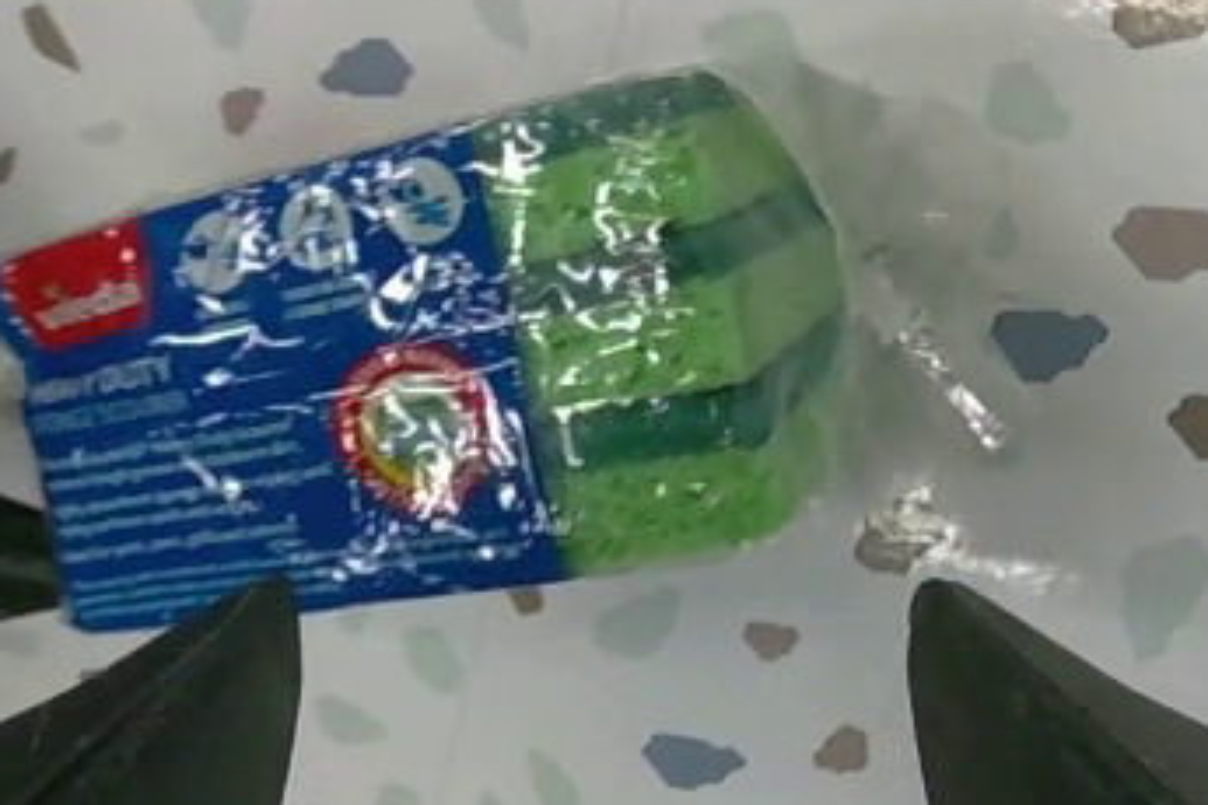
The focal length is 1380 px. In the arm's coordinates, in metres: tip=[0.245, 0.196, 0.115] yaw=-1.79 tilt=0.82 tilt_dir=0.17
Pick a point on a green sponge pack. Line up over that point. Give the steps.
Green sponge pack: pixel (519, 348)
Where the gripper would land: (696, 555)
Offset right in the picture ≈ -0.024 m
Offset up in the picture ≈ 0.026 m
Picture right, in the arm's axes = (cos(yaw), sin(yaw)) = (cos(-1.79), sin(-1.79)) = (-0.217, -0.976)
Picture up, in the arm's axes = (-sin(yaw), cos(yaw)) = (0.976, -0.217)
Move = offset right × picture right + offset up × picture up = -0.024 × (-0.217, -0.976) + 0.026 × (0.976, -0.217) = (0.031, 0.018) m
Target = tip + move = (0.245, 0.196) + (0.031, 0.018) = (0.276, 0.214) m
Distance to move = √(0.031² + 0.018²) = 0.036 m
Lined up before the move (within 0.02 m)? 0.036 ≥ 0.02, so no
